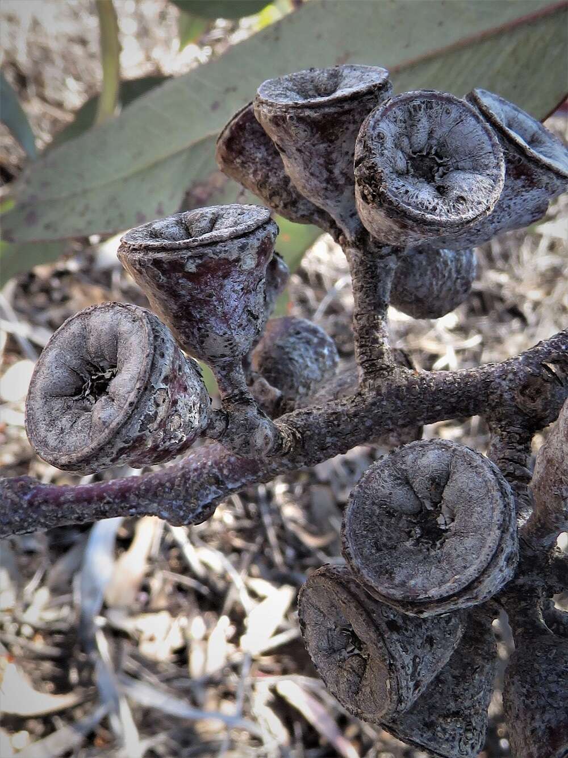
Side to side, the width of the dried seed pod near (113,392) is about 0.012 m.
